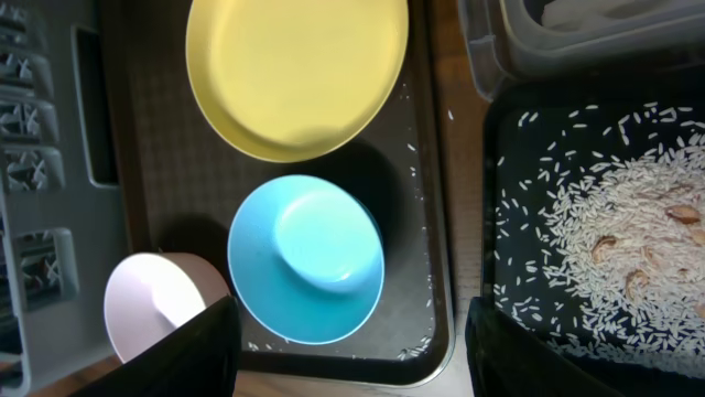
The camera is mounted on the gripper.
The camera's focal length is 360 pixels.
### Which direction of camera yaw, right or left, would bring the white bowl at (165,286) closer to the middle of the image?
Left.

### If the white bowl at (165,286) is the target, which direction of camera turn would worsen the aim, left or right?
Right.

